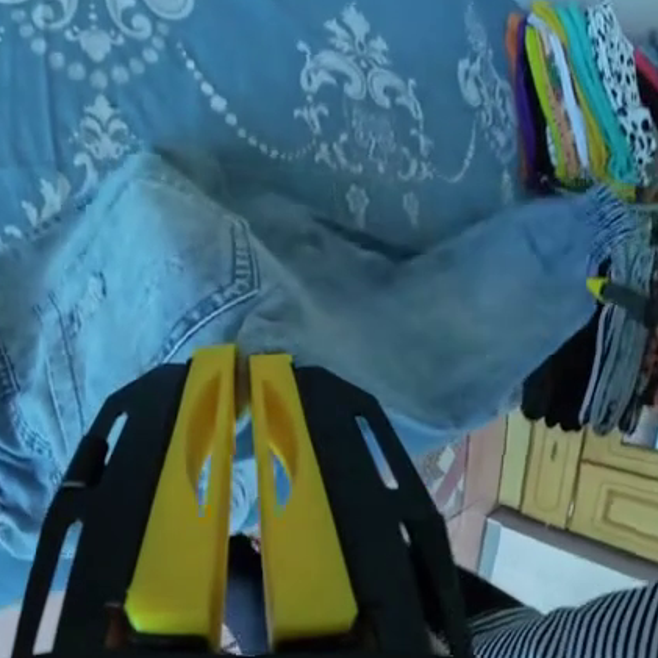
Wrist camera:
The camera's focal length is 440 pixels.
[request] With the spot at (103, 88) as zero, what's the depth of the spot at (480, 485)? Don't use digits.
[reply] Seventy-five inches
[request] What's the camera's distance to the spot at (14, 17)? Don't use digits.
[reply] Fifteen inches
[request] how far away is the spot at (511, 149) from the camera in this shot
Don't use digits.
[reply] Forty-four inches
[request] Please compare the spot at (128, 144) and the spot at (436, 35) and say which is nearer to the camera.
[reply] The spot at (128, 144)
